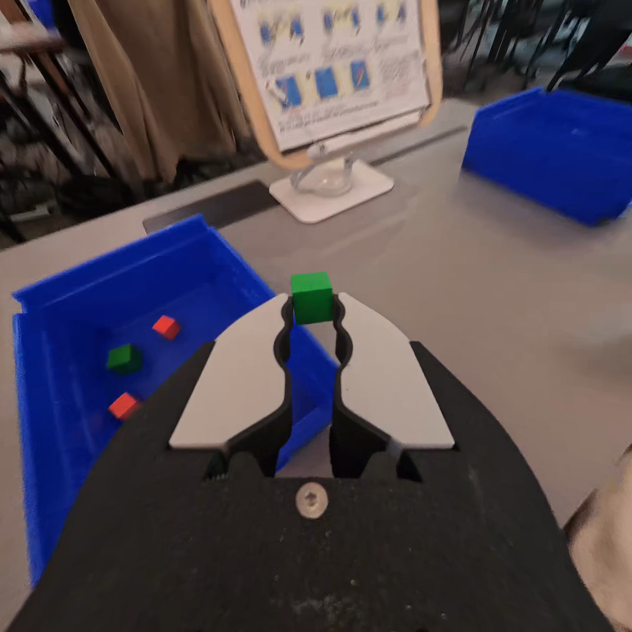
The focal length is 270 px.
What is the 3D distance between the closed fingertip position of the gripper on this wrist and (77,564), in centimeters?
11.8

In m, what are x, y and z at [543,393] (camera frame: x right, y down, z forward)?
(0.252, 0.086, 0.293)

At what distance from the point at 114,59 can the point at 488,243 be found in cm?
157.0

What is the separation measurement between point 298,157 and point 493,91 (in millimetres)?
3831

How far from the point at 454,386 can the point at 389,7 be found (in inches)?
21.33

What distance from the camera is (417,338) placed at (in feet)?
1.119

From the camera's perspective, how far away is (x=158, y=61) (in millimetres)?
1206

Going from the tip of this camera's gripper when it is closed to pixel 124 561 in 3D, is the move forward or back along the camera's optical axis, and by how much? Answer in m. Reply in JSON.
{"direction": "back", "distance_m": 0.101}

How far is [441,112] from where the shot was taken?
2.501ft

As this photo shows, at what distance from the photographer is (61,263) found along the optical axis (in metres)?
0.458

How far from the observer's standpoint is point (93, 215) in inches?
69.27

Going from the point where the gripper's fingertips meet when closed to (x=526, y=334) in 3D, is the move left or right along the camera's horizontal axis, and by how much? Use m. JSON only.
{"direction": "right", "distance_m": 0.268}

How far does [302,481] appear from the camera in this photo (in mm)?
52

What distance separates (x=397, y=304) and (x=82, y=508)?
14.31 inches

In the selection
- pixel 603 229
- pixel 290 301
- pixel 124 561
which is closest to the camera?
pixel 124 561

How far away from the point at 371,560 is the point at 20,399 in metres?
0.297

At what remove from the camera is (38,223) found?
5.939 ft

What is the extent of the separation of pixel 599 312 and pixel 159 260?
0.582 metres

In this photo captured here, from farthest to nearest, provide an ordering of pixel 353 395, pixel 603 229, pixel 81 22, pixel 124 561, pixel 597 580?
pixel 81 22, pixel 603 229, pixel 597 580, pixel 353 395, pixel 124 561

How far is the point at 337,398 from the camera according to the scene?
0.073 metres

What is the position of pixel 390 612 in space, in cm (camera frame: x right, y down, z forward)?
(1.0, 4.2, 3.7)

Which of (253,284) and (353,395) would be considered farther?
(253,284)

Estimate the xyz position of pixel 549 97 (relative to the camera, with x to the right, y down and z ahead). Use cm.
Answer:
(48.4, -45.3, 54.9)

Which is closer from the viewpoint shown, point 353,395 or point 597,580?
point 353,395

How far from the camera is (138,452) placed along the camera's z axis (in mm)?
60

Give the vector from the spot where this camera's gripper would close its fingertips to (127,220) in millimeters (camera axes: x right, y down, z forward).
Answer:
(-370, -179, 380)

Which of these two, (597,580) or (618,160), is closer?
(597,580)
